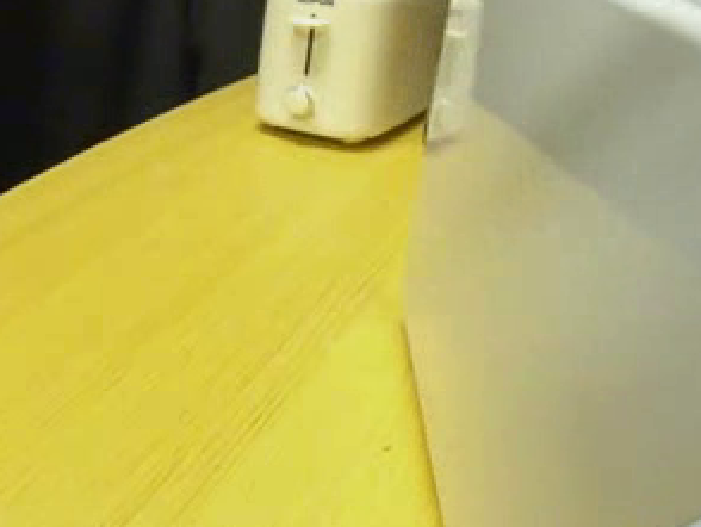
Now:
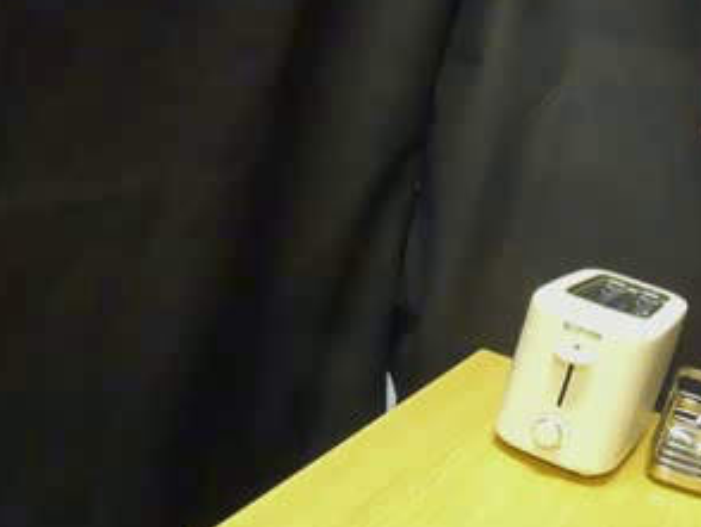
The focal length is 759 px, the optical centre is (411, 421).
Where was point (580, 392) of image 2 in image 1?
[325, 57]
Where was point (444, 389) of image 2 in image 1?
[216, 99]
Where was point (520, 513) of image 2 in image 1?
[257, 188]
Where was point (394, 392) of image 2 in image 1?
hidden
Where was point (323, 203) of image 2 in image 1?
out of view
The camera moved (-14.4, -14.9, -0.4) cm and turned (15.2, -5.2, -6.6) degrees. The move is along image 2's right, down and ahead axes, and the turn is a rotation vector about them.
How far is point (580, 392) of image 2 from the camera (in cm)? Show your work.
In image 1: (325, 57)
Lens distortion: too large to triangulate
Depth by eye: about 67.0 cm
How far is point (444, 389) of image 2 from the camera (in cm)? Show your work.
In image 1: (216, 99)
Lens distortion: too large to triangulate
Depth by eye: about 81.5 cm
